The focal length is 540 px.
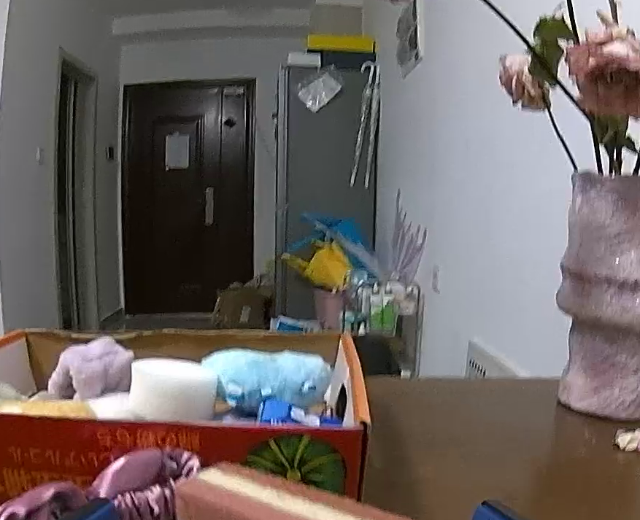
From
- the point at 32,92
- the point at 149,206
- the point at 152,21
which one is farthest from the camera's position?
the point at 149,206

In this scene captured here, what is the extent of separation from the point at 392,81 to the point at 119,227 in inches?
119.03

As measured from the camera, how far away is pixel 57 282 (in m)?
3.35

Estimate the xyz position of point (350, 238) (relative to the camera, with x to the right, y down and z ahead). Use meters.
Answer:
(0.147, -0.108, 2.637)

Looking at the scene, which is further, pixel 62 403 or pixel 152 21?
pixel 152 21

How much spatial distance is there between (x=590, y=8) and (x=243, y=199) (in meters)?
4.12

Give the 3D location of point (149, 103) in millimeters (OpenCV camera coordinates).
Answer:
(-1501, -1467, 4631)

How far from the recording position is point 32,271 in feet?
9.57

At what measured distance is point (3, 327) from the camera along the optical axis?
253.2cm

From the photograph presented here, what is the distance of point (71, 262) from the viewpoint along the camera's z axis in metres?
3.60

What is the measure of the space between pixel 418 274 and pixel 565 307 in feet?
5.31

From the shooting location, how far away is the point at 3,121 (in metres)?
2.48

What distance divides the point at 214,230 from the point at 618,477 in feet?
15.17

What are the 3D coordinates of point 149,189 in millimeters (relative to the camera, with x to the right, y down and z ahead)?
(-1502, -675, 4708)

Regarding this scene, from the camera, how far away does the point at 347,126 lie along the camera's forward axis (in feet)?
10.00

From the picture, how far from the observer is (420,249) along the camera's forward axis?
2127mm

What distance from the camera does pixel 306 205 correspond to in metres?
3.06

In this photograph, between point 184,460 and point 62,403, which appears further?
point 62,403

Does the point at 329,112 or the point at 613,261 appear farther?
the point at 329,112

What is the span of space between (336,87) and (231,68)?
1997 mm

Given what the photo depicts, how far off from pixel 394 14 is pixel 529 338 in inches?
78.45

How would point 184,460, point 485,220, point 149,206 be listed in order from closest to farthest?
point 184,460 < point 485,220 < point 149,206

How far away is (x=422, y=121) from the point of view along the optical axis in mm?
2106
